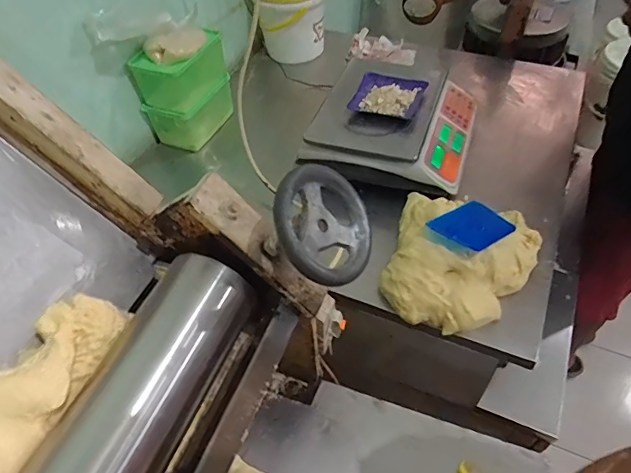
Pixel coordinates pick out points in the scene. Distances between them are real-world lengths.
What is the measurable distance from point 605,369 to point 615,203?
84.8cm

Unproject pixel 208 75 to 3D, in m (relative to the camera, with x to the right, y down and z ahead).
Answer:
(-0.235, -0.355, 1.024)

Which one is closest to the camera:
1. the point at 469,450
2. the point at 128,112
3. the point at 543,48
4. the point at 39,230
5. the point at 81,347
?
the point at 81,347

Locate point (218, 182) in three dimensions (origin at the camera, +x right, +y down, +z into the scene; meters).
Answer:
(-0.105, -0.060, 0.510)

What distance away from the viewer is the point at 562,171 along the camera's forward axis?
107.4 centimetres

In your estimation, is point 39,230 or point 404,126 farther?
point 404,126

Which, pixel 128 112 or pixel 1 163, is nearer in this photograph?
pixel 1 163

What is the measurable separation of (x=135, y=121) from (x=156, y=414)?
0.767m

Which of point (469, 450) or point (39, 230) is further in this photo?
point (469, 450)

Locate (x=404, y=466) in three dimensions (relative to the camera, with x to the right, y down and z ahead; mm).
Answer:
(137, 353, 704)

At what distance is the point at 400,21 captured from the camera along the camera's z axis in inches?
77.34

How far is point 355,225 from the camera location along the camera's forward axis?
1.624 feet

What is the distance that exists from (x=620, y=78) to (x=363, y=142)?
522 mm

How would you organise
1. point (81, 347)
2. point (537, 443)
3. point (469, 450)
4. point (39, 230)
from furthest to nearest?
point (537, 443)
point (469, 450)
point (39, 230)
point (81, 347)

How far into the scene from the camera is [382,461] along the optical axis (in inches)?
28.00

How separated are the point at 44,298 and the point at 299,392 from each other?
0.406 metres

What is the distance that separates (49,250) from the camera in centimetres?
53.9

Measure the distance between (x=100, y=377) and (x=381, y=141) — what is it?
632mm

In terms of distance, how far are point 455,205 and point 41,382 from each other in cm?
63.2

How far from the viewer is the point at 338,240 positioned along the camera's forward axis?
0.479 metres

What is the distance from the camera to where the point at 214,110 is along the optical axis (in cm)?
109.3

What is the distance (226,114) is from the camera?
1.139 metres

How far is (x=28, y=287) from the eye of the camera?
52.0cm
